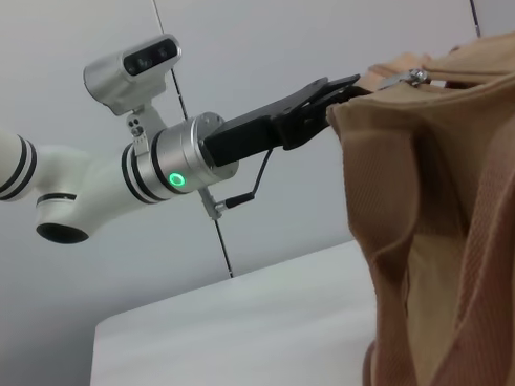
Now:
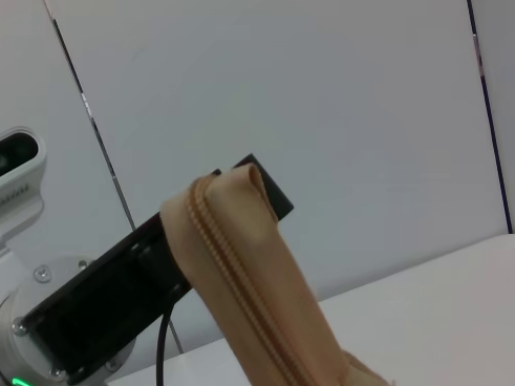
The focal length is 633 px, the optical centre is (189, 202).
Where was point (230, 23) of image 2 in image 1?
[287, 10]
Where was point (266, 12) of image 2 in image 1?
[315, 3]
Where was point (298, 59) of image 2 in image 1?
[339, 40]
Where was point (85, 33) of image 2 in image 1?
[177, 11]
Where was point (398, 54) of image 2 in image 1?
[417, 41]
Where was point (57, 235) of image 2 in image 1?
hidden
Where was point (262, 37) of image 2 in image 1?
[311, 22]
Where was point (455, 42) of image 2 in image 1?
[462, 35]
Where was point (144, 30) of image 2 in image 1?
[221, 12]
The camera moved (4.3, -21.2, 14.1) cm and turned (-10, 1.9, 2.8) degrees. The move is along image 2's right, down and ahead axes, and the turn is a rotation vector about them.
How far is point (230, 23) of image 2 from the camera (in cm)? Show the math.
Same point in image 1: (287, 10)
Lens distortion: small
With the camera's turn undone = (287, 10) rotated by (10, -1.9, -2.8) degrees = (259, -122)
Disparity in y = -122 − 23 = -145 px
Pixels from centre = -122 − 202 = -324 px
Depth = (focal length × move down − pixels from centre × move ahead) ÷ disparity = (633 × (-21.2) − (-324) × 14.1) ÷ (-145) = (-13419.6 − (-4568.4)) ÷ (-145) = -8851.2 ÷ (-145) = 61.0 cm
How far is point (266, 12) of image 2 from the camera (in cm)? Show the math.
Same point in image 1: (315, 3)
Lens distortion: small
With the camera's turn undone = (315, 3) rotated by (10, -1.9, -2.8) degrees = (289, -131)
Disparity in y = -131 − 12 = -143 px
Pixels from centre = -131 − 202 = -333 px
Depth = (focal length × move down − pixels from centre × move ahead) ÷ disparity = (633 × (-21.2) − (-333) × 14.1) ÷ (-143) = (-13419.6 − (-4695.3)) ÷ (-143) = -8724.3 ÷ (-143) = 61.0 cm
